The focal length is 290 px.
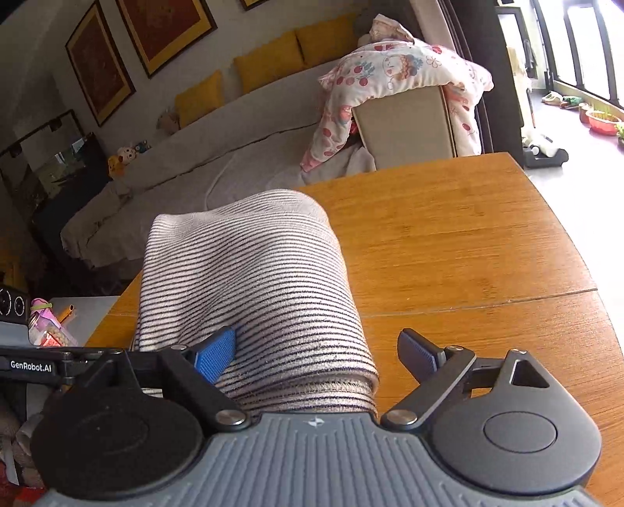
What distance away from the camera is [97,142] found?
2063 millimetres

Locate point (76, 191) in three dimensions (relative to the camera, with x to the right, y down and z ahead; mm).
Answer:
(-2125, -643, 1876)

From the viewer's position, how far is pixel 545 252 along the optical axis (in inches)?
7.07

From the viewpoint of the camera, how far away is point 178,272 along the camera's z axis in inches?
6.71

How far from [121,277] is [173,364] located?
6.628 feet

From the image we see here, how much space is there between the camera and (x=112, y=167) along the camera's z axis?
200.2cm

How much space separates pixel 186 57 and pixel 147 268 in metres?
1.958

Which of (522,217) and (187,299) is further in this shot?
(522,217)

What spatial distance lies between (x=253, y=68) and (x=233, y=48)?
235 mm

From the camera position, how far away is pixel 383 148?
2.319ft

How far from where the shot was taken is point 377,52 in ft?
1.852

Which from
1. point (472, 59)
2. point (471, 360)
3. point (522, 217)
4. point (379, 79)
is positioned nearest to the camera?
point (471, 360)

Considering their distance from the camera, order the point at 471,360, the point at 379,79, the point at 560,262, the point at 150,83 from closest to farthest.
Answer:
1. the point at 471,360
2. the point at 560,262
3. the point at 379,79
4. the point at 150,83

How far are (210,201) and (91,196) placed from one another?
1.926 meters

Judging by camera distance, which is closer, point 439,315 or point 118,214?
point 439,315

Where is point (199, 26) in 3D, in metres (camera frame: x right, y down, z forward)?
(-0.713, -1.464, 1.233)

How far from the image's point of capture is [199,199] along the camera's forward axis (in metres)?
1.024

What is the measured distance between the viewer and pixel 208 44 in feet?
4.327

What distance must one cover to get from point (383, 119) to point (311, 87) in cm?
79.9

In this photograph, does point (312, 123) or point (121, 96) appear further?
point (121, 96)

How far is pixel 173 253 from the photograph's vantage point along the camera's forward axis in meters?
0.179

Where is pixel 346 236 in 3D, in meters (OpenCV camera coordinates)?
(0.032, -0.029, 0.299)

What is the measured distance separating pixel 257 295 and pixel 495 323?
0.147m
